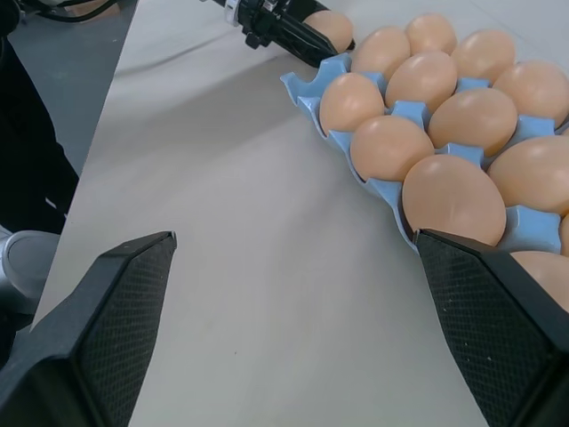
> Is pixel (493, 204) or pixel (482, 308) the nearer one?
pixel (482, 308)
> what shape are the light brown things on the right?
Rounded ovals
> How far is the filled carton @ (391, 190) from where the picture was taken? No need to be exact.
about 18 cm
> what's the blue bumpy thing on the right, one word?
Tray
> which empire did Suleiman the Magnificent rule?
Suleiman the Magnificent ruled the Ottoman Empire.
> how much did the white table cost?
I can't tell what the table cost from a photo.
